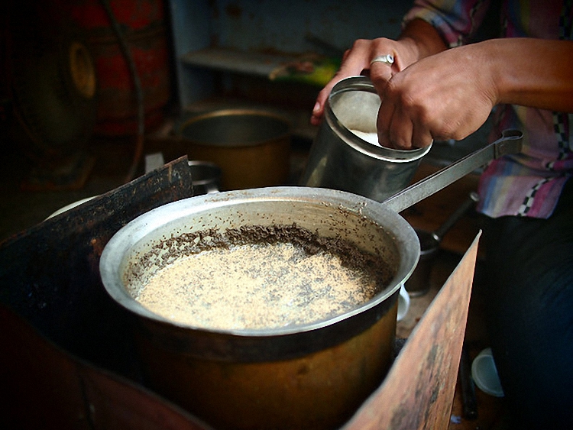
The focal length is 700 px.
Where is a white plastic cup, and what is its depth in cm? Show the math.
Pixel: (487, 373)
Edge pixels: (480, 352), (496, 396)
Size in pixels = √((496 - 480)² + (396 - 352)²) = 47 px
True size ≈ 5.4 cm
Depth = focal length · true size / size in pixels = 700 · 5.4 / 47 = 80.4 cm
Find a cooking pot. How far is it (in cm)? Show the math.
Pixel: (241, 146)
Edge pixels: (180, 127), (289, 160)
Size in pixels = √((289 - 180)² + (160 - 127)²) = 114 px
True size ≈ 18.1 cm
Depth = focal length · true size / size in pixels = 700 · 18.1 / 114 = 111.1 cm
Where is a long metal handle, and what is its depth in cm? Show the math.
Pixel: (454, 171)
Edge pixels: (386, 206), (522, 134)
Size in pixels = √((522 - 386)² + (206 - 134)²) = 154 px
True size ≈ 14.4 cm
Depth = focal length · true size / size in pixels = 700 · 14.4 / 154 = 65.5 cm
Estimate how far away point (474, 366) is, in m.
0.810
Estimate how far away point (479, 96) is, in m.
0.629
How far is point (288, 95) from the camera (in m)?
1.457
